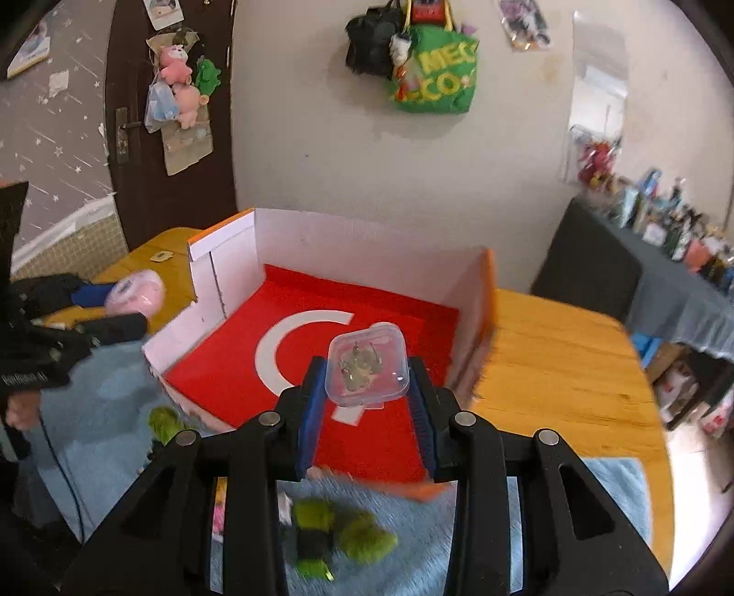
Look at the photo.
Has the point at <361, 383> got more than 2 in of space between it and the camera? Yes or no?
Yes.
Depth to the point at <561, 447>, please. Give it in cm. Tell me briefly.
The depth of the point at <561, 447> is 5.8 cm.
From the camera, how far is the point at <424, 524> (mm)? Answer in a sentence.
The estimated depth of the point at <424, 524> from the camera is 133 mm.
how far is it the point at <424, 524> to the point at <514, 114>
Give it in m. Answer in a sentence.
The segment joining the point at <424, 524> and the point at <514, 114> has a length of 1.131 m.
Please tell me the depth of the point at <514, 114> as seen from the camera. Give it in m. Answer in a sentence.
The camera is separated from the point at <514, 114> by 0.754 m.
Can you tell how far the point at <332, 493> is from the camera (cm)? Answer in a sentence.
The estimated depth of the point at <332, 493> from the camera is 15.5 cm.
